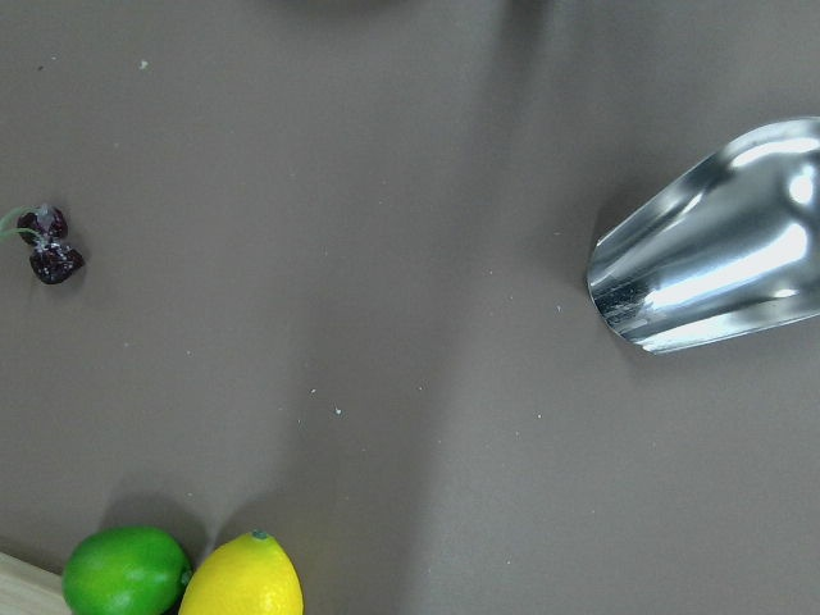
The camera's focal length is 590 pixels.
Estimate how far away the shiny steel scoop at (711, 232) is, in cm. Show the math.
Physical span ≈ 9.3 cm
Edges: (695, 166), (736, 334)
Span in the image = √((736 - 695)² + (334 - 166)²) = 173 px
Distance from the camera = focal length × physical span / span in the image = 590 × 9.3 / 173 = 31.7 cm
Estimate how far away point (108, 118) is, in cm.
37.2
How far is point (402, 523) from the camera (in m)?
0.352
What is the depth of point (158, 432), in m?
0.370
